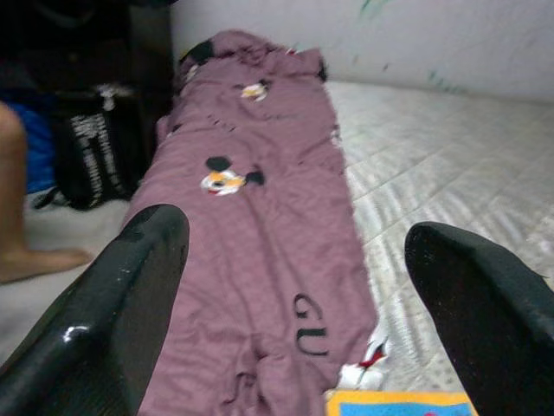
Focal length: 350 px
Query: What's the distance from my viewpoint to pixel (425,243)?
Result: Depth: 9.1 centimetres.
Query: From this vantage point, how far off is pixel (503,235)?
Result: I'd estimate 68.0 centimetres.
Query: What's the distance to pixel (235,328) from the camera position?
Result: The camera is 43.1 centimetres from pixel (235,328).
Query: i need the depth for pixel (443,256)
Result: Close to 8.2 centimetres.
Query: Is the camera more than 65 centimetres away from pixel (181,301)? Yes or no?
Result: no
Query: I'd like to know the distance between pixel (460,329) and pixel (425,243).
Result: It comes to 2.3 centimetres.
